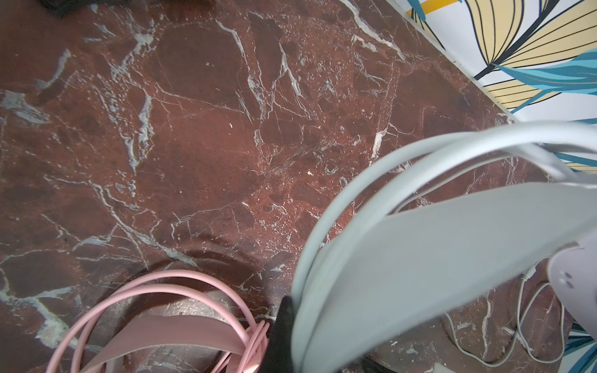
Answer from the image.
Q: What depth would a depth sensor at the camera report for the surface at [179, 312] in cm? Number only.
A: 21.7
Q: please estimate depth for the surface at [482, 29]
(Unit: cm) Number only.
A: 28.9
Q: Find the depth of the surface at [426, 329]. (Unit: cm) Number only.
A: 33.1
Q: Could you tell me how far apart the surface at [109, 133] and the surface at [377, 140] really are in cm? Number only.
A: 29.2
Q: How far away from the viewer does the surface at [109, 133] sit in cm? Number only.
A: 19.0
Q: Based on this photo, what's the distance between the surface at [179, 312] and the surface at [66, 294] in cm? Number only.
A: 9.5
